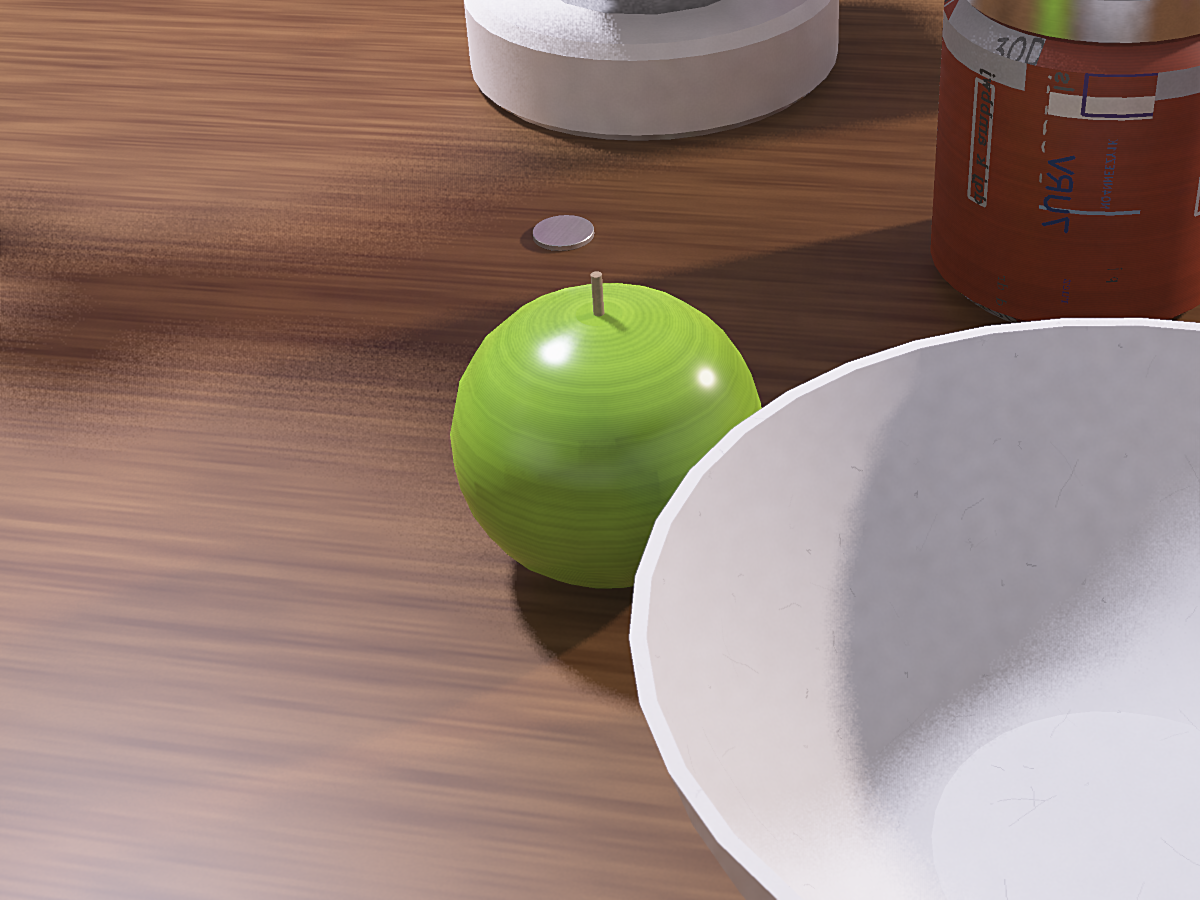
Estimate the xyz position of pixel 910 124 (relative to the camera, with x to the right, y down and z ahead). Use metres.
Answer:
(0.105, -0.110, 0.627)

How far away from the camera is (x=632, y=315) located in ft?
1.36

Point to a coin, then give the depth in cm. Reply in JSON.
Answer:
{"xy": [563, 233], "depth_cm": 57.7}

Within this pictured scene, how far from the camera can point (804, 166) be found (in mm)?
608

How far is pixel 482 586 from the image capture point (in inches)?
17.56

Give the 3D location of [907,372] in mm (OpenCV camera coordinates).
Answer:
(66, -17, 398)

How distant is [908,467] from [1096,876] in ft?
0.31

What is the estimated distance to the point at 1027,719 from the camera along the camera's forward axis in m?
0.39

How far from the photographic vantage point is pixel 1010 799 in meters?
0.38

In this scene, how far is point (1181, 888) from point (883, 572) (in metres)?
0.09

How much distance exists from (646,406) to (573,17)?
10.49 inches

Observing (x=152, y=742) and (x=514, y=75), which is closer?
(x=152, y=742)

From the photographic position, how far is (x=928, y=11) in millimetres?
701

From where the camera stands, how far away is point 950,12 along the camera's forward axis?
49.9 cm

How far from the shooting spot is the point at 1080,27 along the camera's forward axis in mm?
464

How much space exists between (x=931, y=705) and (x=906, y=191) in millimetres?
240

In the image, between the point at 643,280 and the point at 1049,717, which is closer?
the point at 1049,717

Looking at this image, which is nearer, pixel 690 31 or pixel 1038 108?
pixel 1038 108
